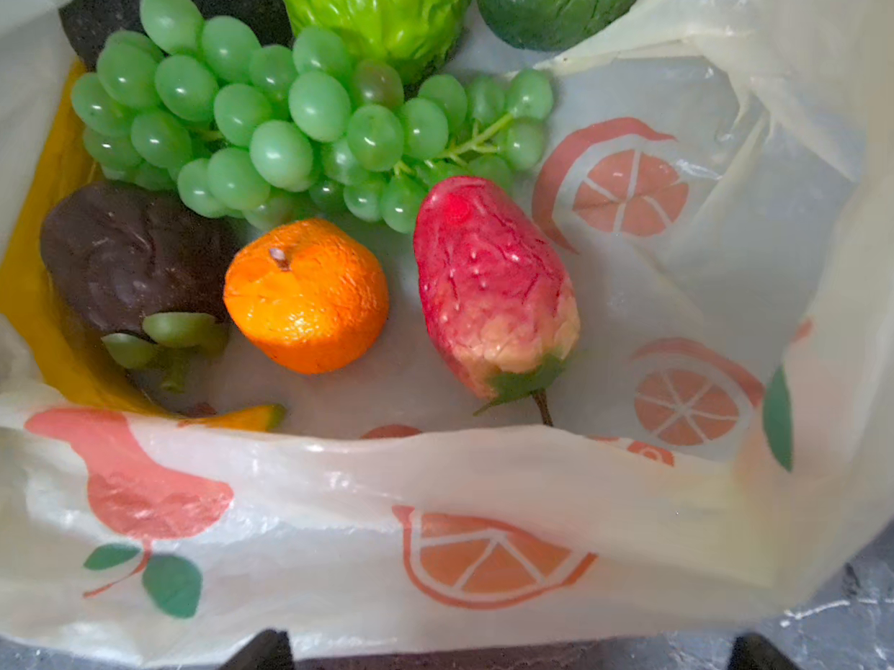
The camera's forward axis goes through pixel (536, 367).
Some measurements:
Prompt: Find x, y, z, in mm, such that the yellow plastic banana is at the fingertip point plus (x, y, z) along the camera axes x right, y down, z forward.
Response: (-170, -76, 81)

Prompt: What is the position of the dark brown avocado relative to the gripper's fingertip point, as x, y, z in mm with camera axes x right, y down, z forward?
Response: (-131, -88, 70)

